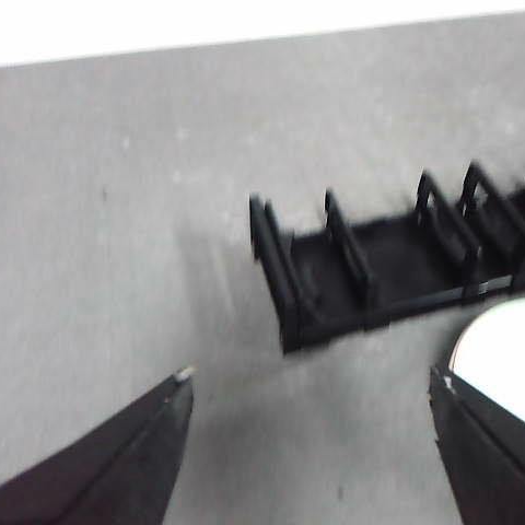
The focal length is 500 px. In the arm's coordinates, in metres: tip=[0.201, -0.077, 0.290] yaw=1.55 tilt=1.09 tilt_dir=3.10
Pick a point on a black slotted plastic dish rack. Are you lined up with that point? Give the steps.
Black slotted plastic dish rack: at (346, 278)
Where the gripper would land if it went straight down: below the picture
Error right in the picture: about 0.041 m
Error up in the picture: about 0.246 m
Picture right, in the arm's axes = (cos(yaw), sin(yaw)) = (cos(1.55), sin(1.55)) = (0.021, 1.000)
Picture up, in the arm's axes = (-sin(yaw), cos(yaw)) = (-1.000, 0.021)
Move = error right * picture right + error up * picture up = 0.041 * (0.021, 1.000) + 0.246 * (-1.000, 0.021) = (-0.245, 0.046) m
Goal = tip + move = (0.201, -0.077) + (-0.245, 0.046) = (-0.044, -0.031) m
Distance to move = sqrt((-0.245)^2 + 0.046^2) = 0.249 m
Lined up (within 0.02 m)? 0.249 >= 0.02, so no
